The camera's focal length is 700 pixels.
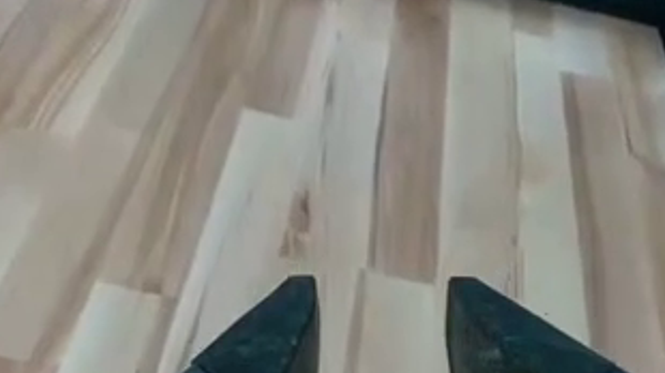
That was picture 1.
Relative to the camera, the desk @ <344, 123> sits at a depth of 45.6 cm.
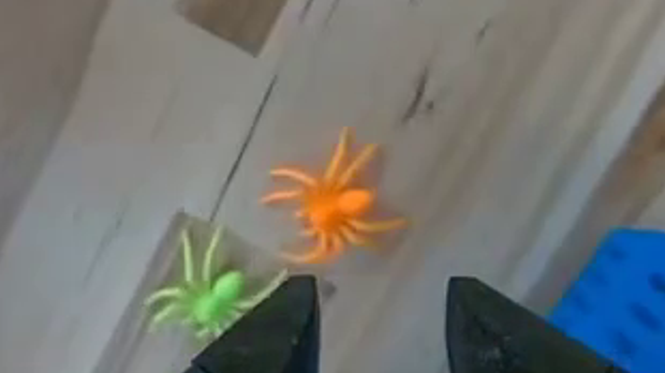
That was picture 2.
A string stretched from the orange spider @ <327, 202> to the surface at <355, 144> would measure 1.5 cm.
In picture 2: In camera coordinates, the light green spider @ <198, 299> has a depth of 16.9 cm.
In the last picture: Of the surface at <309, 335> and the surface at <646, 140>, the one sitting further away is the surface at <646, 140>.
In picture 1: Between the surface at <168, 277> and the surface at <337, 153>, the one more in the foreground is the surface at <168, 277>.
